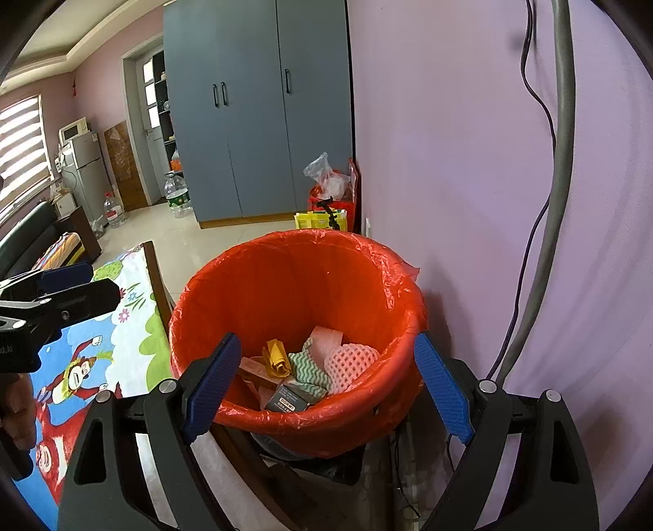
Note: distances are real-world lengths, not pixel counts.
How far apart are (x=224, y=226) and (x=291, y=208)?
21.71 inches

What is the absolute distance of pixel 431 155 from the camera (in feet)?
0.908

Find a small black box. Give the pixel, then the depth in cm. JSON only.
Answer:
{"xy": [288, 400], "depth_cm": 23.7}

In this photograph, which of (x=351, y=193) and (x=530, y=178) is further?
(x=351, y=193)

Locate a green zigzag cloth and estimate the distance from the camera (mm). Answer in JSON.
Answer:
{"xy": [308, 369], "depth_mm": 321}

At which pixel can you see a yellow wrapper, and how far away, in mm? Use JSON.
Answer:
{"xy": [276, 358], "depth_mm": 313}

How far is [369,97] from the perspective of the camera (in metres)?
0.703

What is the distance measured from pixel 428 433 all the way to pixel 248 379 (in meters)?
0.276

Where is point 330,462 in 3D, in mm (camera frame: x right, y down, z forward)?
(4, 387, 397)

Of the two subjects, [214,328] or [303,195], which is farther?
[303,195]

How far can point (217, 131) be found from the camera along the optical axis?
133.0 cm

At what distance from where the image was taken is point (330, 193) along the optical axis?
144.3cm

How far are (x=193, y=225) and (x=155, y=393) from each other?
216.5 cm

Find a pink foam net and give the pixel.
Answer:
[351, 363]

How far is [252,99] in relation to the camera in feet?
4.005

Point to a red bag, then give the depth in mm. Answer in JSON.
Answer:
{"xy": [285, 420], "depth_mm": 148}

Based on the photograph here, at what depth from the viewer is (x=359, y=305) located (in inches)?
14.11

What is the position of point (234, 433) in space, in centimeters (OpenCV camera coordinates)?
(-8.6, 14.8, 18.1)

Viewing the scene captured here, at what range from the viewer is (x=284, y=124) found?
1338 millimetres

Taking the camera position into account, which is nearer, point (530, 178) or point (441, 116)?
point (530, 178)

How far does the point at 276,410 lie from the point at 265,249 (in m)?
0.206

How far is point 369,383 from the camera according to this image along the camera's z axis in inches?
6.56

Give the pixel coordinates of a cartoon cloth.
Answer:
[102,339]
